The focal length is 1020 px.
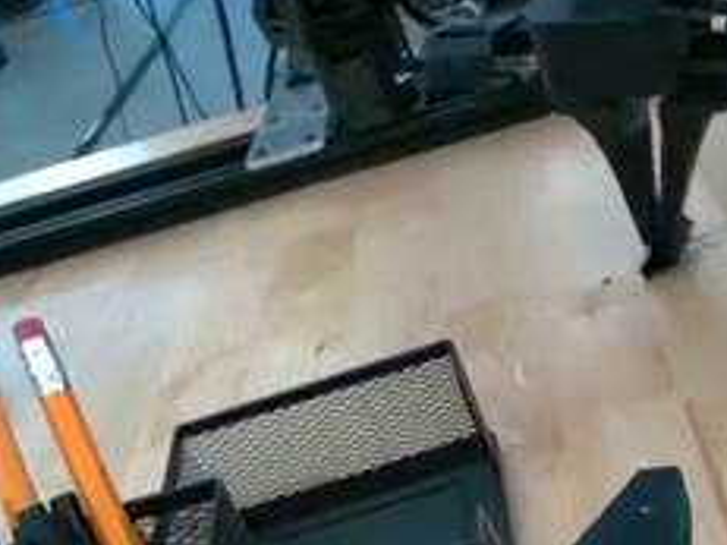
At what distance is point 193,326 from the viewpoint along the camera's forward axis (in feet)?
1.840

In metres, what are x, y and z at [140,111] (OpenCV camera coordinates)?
(-0.744, -0.555, 3.868)

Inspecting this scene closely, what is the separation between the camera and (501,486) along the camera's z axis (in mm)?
362

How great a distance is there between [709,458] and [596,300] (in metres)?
0.120

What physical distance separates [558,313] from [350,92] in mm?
260

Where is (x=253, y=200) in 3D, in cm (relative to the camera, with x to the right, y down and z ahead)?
(-6.4, -4.5, 67.5)

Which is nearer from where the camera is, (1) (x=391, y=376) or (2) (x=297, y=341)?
(1) (x=391, y=376)

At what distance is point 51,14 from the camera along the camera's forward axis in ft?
18.655

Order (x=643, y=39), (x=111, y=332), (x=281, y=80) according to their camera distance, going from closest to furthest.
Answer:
(x=643, y=39), (x=111, y=332), (x=281, y=80)

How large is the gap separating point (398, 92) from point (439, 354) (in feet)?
0.995

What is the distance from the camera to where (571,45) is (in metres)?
0.330

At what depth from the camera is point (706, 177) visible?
0.496 m

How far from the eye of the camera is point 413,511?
36.9 cm

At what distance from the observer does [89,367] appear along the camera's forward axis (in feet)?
1.849

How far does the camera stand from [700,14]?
346 millimetres

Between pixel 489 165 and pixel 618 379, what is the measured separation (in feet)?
0.766

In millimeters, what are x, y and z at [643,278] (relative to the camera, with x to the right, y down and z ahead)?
(124, 2, 442)

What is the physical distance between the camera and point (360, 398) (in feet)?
1.287

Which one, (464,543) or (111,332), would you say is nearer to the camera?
(464,543)

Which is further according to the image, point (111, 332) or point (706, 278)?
point (111, 332)

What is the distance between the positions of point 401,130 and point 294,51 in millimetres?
78

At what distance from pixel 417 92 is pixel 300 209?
10.6 centimetres

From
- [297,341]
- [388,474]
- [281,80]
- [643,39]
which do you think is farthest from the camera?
[281,80]
